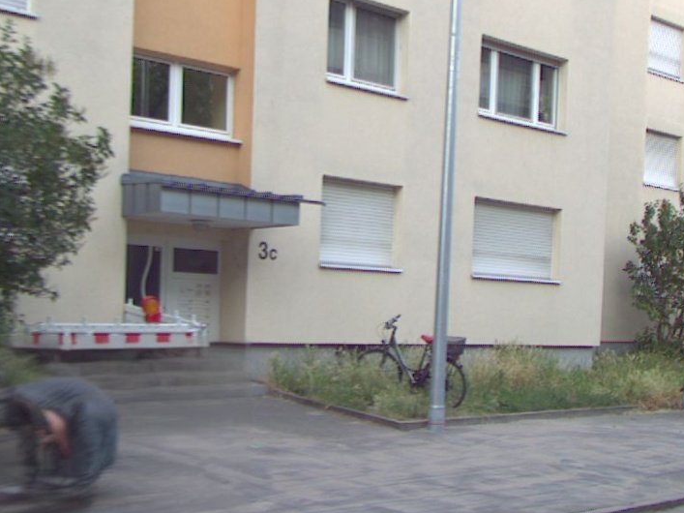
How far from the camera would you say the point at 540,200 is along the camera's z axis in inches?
726

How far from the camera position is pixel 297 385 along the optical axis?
1358 centimetres

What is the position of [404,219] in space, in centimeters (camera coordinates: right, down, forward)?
(102, -58, 1612)

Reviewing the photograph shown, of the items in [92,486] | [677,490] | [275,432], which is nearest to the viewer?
[92,486]

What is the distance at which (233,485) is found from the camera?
24.6ft

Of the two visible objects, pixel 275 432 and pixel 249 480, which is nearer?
pixel 249 480

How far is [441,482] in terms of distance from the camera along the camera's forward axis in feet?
26.8

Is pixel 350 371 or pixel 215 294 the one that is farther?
pixel 215 294

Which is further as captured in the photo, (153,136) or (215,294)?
(215,294)

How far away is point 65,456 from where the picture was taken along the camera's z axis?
21.7 ft

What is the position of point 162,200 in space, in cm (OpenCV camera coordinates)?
(-225, -66, 1187)

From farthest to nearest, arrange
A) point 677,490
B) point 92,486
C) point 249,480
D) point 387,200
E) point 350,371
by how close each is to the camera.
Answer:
point 387,200
point 350,371
point 677,490
point 249,480
point 92,486

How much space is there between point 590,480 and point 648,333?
57.8 ft

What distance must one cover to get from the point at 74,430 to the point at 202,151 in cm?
681

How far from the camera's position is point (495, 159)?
17555 mm

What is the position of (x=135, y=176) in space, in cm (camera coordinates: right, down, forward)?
(-266, -99, 1230)

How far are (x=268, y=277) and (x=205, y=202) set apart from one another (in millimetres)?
2273

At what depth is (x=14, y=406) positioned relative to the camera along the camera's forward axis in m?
5.74

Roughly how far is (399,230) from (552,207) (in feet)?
13.6

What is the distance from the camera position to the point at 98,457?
6.48 m

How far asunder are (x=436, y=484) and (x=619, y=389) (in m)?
8.26

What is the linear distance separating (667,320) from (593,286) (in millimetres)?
7400

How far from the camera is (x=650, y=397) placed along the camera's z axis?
51.6 feet
